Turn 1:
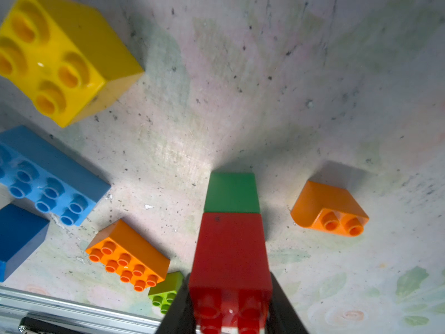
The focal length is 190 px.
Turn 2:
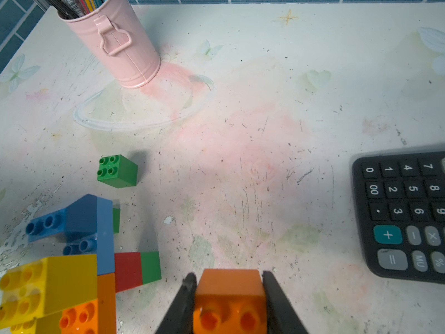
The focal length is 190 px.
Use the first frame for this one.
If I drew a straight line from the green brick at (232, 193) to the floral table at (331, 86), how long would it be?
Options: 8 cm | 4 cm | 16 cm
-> 8 cm
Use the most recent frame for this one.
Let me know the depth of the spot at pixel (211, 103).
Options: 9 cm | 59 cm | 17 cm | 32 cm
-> 32 cm
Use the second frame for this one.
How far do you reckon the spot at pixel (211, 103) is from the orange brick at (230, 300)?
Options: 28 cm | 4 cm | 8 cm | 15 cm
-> 28 cm
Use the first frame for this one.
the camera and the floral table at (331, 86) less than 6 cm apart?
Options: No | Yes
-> No
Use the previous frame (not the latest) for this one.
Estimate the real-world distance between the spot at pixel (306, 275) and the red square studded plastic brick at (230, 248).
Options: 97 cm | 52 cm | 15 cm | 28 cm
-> 15 cm
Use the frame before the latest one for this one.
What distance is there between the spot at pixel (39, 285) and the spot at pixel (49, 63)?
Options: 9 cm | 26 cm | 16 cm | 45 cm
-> 26 cm
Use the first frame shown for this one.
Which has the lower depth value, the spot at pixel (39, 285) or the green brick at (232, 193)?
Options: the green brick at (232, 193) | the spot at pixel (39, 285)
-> the green brick at (232, 193)
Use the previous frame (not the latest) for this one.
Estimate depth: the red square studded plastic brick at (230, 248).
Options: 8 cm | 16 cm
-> 8 cm
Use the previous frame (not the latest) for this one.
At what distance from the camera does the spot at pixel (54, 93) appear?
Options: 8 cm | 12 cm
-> 8 cm
